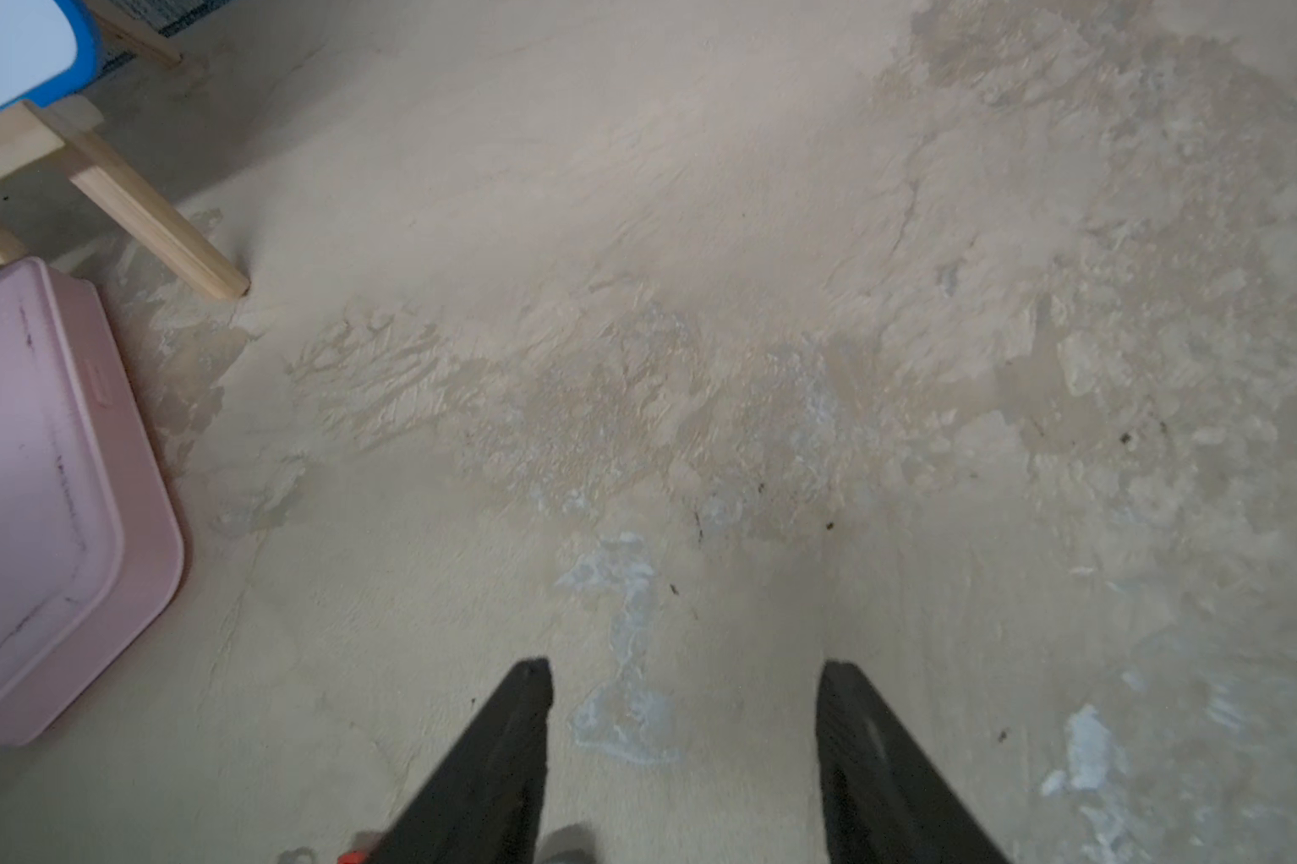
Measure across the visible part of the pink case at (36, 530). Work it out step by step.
Actual size ≈ 20.3 cm
Edges: (20, 261), (49, 723)
Size in pixels = √((49 - 20)² + (723 - 261)²) = 463 px
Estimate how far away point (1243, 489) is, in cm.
14.1
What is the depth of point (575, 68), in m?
0.263
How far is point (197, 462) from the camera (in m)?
0.240
